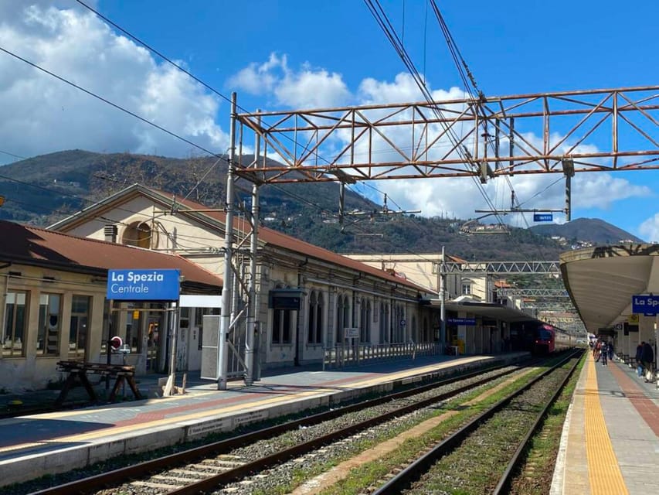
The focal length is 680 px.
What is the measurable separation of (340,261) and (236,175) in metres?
25.5

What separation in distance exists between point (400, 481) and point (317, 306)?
25.7m

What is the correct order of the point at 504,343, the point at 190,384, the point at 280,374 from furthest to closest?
1. the point at 504,343
2. the point at 280,374
3. the point at 190,384

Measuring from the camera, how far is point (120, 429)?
11109mm

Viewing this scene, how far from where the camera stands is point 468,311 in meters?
53.8

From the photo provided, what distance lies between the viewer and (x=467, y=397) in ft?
69.9

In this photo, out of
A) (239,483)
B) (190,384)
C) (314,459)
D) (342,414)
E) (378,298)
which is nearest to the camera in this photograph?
(239,483)

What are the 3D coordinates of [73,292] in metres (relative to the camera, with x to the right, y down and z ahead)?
(-7.48, 1.32, 19.88)

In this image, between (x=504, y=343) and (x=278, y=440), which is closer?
(x=278, y=440)

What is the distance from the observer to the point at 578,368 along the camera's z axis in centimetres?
4369

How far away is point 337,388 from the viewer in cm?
1997

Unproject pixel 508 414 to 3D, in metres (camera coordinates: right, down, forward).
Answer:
(4.49, 4.19, 17.02)

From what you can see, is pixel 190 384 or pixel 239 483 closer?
pixel 239 483

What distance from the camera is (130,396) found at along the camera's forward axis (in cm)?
1698

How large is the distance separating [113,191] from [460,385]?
3274 cm

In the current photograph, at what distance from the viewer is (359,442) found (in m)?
12.3

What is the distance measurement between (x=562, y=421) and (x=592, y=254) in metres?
6.05

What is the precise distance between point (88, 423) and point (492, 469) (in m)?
6.82

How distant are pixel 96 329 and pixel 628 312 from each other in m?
29.0

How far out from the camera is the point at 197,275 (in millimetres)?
26062

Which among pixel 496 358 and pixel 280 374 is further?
pixel 496 358

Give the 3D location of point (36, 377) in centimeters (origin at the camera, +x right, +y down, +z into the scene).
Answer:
(-799, 353, 1853)

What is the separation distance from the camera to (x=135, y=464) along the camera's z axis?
31.0ft
